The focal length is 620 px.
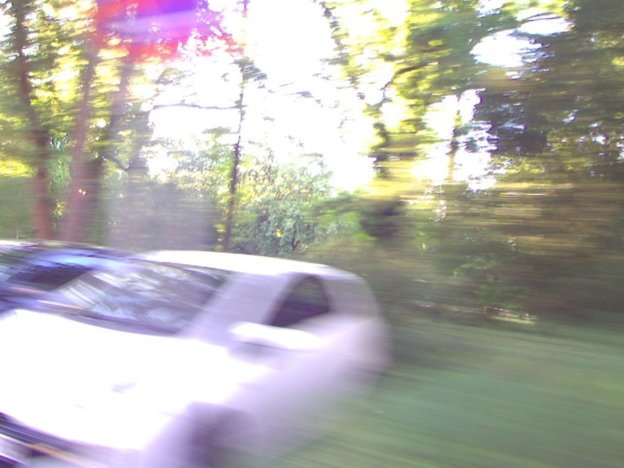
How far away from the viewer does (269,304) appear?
4200 millimetres

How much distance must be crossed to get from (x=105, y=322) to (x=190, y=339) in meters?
0.63

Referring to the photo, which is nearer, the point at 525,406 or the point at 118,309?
the point at 525,406

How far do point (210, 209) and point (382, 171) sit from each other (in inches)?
695

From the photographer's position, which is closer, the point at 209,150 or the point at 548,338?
the point at 548,338

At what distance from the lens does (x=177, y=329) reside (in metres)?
3.67

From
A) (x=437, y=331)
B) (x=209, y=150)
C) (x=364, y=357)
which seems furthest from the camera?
(x=209, y=150)

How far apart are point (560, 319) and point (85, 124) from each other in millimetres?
7600

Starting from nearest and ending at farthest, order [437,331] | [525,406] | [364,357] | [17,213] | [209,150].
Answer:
[525,406] < [364,357] < [437,331] < [17,213] < [209,150]

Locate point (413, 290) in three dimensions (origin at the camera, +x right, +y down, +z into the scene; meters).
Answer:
(1.20, 0.67, 7.79)

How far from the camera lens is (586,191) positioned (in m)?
6.82

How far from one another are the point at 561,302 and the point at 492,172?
1.39 meters

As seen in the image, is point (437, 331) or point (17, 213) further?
point (17, 213)

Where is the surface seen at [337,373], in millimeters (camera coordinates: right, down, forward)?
(195, 1083, 4991)

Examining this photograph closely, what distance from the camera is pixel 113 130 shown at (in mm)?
10918

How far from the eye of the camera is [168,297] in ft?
7.08

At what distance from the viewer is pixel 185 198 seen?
906 cm

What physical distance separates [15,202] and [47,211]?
84.2 inches

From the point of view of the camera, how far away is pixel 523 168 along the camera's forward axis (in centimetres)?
584

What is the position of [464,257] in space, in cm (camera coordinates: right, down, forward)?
(173, 28, 756)

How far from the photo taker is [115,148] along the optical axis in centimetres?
1065

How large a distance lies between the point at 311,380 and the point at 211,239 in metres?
5.27

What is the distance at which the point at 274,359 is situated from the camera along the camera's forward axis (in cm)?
406
